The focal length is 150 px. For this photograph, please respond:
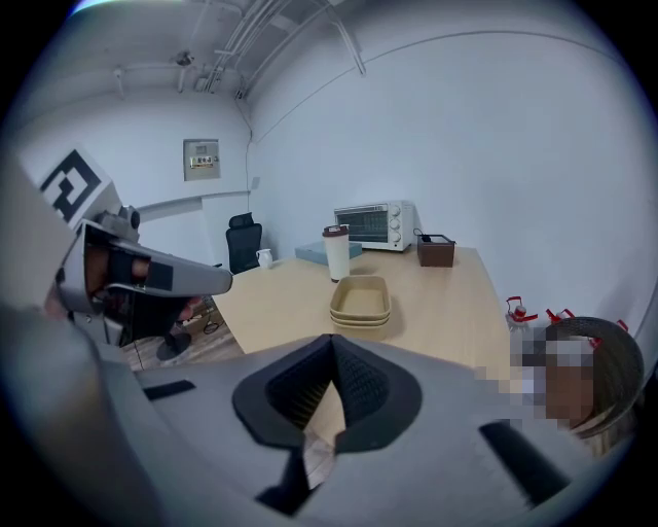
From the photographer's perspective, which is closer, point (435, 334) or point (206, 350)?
point (435, 334)

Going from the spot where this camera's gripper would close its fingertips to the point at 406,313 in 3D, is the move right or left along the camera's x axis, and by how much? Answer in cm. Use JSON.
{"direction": "right", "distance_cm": 18.2}

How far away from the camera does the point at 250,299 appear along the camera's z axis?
1.563ft

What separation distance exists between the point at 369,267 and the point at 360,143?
88.3 cm

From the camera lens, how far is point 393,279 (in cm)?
49.6

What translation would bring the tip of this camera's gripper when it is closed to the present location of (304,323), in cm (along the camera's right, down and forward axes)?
(-5.0, 9.6, 23.2)

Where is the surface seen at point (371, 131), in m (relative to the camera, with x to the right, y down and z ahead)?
(0.279, -0.850, 0.845)

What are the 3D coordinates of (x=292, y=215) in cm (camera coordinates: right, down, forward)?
(-40.0, -46.4, 161.0)

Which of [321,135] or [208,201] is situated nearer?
[321,135]

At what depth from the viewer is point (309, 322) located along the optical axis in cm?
34.1

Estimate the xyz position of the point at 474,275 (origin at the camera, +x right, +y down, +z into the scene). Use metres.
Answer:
(0.495, 0.057, 0.416)

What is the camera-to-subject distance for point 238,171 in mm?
1826

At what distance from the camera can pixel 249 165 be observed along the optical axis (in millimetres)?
1900

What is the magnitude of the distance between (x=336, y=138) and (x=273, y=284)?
3.782 ft

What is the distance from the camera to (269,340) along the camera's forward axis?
0.294 meters

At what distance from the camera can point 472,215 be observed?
0.643 metres

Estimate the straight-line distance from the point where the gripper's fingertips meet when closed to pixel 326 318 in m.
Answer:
0.257

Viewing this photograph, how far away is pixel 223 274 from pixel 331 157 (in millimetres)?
1285

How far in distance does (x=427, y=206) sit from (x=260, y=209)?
6.624 feet

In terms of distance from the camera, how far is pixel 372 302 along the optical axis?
374 mm

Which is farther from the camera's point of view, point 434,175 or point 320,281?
point 434,175

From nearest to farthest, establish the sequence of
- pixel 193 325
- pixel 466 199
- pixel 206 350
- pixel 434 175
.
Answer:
pixel 466 199
pixel 434 175
pixel 206 350
pixel 193 325

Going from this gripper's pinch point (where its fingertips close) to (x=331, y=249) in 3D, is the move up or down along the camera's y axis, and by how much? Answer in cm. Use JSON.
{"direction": "up", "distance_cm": 8.2}

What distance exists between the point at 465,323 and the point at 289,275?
61.1cm

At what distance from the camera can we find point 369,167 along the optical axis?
37.02 inches

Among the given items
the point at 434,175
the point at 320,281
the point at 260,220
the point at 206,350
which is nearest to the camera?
the point at 320,281

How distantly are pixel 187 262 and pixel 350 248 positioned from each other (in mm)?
710
